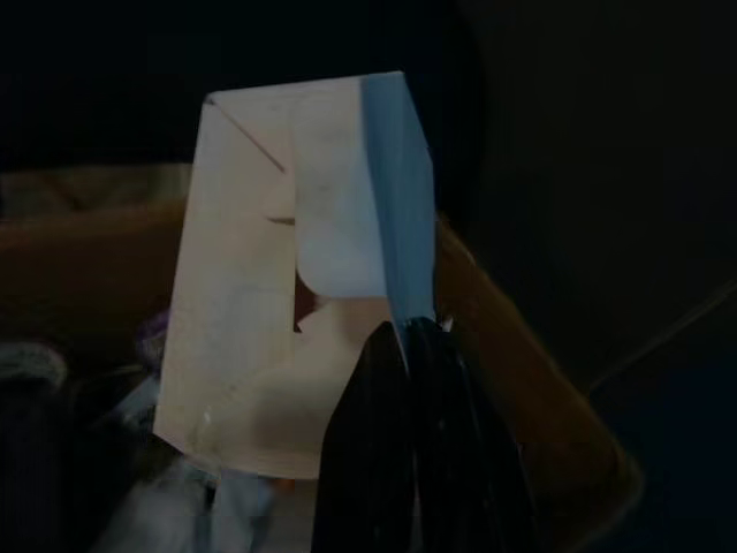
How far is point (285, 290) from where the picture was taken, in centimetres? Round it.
13 cm
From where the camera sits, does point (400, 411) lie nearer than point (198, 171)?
Yes
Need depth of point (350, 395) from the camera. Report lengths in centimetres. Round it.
8 cm
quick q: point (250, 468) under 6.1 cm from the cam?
No
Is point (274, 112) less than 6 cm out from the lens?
No
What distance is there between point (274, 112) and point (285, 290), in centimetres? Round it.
6 cm
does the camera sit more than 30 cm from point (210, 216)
No
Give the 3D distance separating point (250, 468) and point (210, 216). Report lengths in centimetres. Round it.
8 cm
